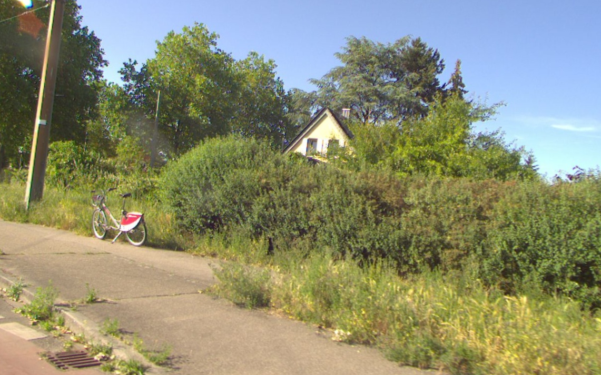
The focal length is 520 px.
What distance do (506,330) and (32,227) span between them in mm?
10724

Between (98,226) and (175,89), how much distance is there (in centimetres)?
4379

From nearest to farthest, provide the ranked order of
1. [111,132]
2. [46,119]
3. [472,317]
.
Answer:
1. [472,317]
2. [46,119]
3. [111,132]

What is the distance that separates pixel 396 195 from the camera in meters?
9.74

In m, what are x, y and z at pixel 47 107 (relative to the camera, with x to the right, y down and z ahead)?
(-6.81, -2.09, 13.58)

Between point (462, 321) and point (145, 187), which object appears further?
point (145, 187)

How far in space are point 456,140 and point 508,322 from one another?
32.4 feet

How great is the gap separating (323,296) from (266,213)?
174 inches

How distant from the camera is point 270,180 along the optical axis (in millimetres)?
10629

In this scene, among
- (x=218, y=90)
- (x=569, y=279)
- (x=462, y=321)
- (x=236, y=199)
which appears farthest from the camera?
(x=218, y=90)

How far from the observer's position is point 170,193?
11.5m

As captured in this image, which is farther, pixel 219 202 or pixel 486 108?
pixel 486 108

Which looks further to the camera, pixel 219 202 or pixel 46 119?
pixel 46 119

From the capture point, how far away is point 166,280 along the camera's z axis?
24.7ft

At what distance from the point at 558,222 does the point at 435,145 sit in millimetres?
6795

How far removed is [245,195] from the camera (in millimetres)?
10592

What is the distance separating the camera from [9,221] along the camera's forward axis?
12.5 meters

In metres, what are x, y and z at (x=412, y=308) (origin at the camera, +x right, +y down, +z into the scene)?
(1.16, 1.22, 5.51)

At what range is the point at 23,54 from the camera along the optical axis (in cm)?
3191

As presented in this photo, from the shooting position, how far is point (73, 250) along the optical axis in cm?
932

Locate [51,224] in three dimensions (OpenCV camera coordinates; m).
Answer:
(-6.03, 0.87, 12.18)

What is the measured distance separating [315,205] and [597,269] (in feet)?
15.1

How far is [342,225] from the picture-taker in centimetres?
949
